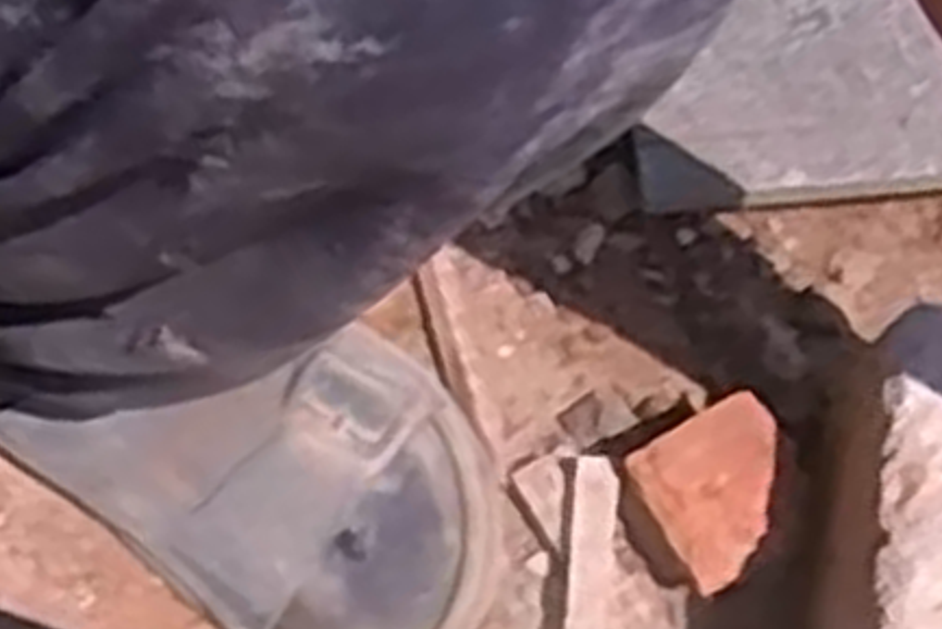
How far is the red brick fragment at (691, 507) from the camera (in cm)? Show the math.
Edge pixels: (711, 405), (711, 597)
Actual span ≈ 6.3 cm
Span in pixels = 597 - 405 = 192 px
Focal length ≈ 1640 px
Distance = focal length · actual span / span in pixels = 1640 · 6.3 / 192 = 53.8 cm
